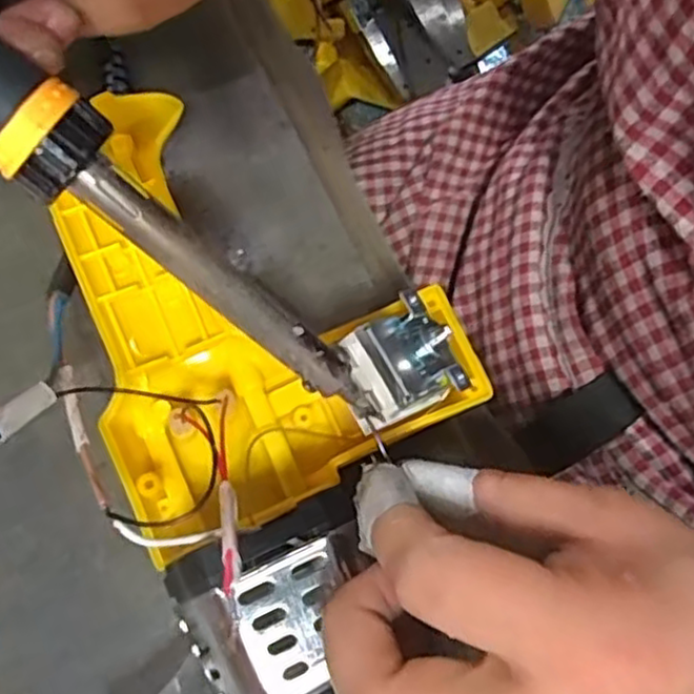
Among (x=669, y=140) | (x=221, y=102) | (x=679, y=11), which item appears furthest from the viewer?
(x=221, y=102)

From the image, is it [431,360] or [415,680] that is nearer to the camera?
[415,680]

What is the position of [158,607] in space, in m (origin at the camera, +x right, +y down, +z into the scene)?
(-0.061, 0.084, 0.238)

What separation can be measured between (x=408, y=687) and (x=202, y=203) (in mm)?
198

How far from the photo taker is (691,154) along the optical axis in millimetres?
243

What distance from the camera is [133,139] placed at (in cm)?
25.4

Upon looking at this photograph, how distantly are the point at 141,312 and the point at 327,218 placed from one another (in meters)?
0.086

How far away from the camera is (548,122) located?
1.250 ft

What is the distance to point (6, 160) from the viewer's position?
160mm

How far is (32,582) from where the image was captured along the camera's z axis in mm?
237

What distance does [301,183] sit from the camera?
29.5 cm

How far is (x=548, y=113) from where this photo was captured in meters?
0.386

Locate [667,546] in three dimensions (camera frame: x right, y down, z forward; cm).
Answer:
(7.7, 4.8, 17.7)

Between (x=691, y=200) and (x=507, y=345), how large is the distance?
0.126 m

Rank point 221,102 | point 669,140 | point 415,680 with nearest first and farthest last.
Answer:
point 415,680, point 669,140, point 221,102

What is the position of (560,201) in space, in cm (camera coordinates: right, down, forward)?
(10.2, -6.9, 35.2)

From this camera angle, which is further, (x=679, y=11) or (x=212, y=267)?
(x=679, y=11)

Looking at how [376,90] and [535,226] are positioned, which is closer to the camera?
[535,226]

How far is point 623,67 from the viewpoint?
9.51 inches

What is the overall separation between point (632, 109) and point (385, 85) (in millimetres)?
813

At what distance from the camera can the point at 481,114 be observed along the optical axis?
1.346 feet

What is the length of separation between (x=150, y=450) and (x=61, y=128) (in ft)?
0.364
